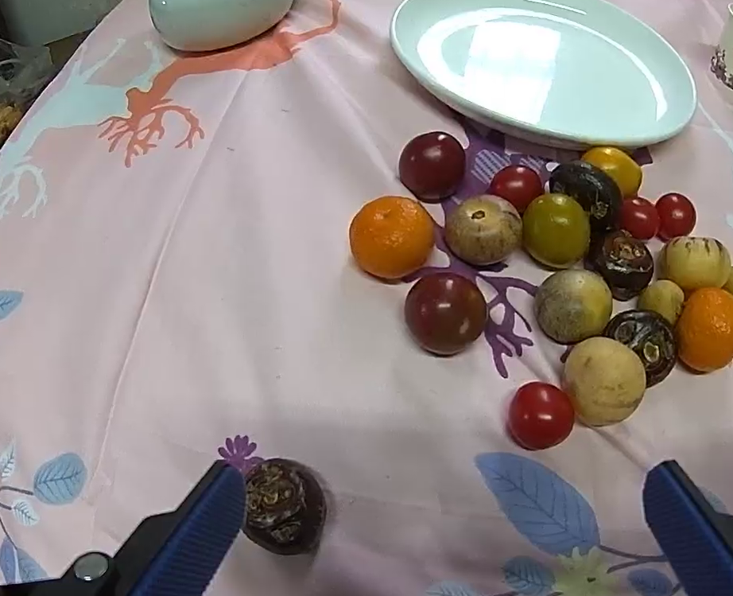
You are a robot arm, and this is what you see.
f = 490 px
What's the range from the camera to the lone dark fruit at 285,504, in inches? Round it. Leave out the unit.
8
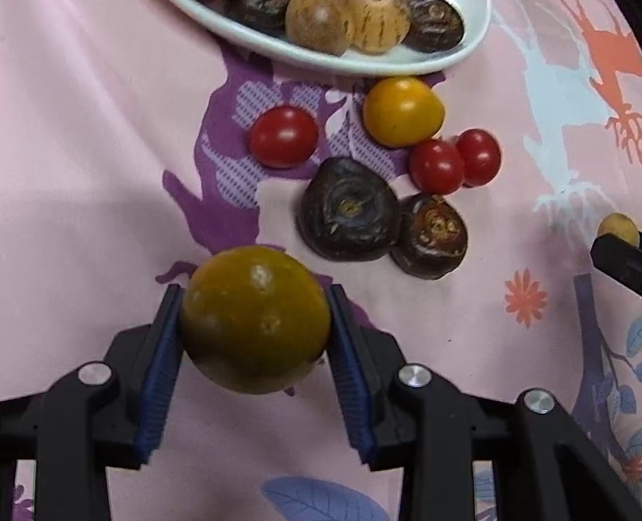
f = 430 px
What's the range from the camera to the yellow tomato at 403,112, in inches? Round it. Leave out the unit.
8
